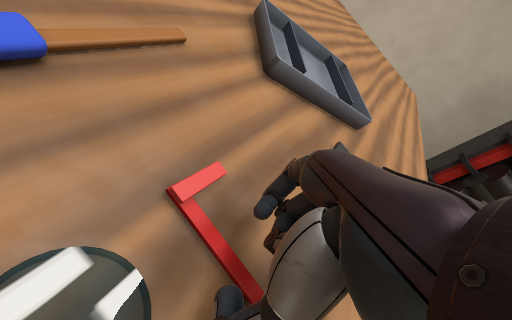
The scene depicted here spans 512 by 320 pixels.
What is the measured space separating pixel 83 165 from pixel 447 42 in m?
4.275

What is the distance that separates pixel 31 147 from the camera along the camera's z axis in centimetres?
12.3

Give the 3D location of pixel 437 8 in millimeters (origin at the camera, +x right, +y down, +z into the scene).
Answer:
(2270, -1894, 3120)

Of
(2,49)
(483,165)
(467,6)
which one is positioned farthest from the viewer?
(467,6)

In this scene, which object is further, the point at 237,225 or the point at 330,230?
the point at 237,225

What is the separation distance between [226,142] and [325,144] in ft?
0.548

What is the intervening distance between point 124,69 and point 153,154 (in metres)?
0.073

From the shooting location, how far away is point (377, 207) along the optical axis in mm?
63

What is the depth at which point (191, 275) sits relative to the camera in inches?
5.52

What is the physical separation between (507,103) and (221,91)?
442.4 cm

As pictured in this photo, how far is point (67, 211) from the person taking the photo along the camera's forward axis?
0.119 metres

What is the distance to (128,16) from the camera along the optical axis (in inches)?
8.49

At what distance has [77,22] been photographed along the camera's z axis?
0.179 m

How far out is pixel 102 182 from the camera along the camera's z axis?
0.136 metres

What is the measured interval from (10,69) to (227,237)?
15.6 cm

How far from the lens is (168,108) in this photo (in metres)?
0.192

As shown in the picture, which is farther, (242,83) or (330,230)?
(242,83)

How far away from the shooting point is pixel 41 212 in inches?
4.45

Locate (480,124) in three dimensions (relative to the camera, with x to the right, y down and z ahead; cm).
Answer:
(305.9, -48.4, 340.0)

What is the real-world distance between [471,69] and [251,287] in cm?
430.9

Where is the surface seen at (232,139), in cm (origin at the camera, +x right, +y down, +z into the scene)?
(-2.1, -1.8, 22.0)

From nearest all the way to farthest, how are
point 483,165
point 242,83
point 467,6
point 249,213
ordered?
point 249,213 → point 242,83 → point 483,165 → point 467,6

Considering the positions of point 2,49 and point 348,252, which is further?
point 2,49
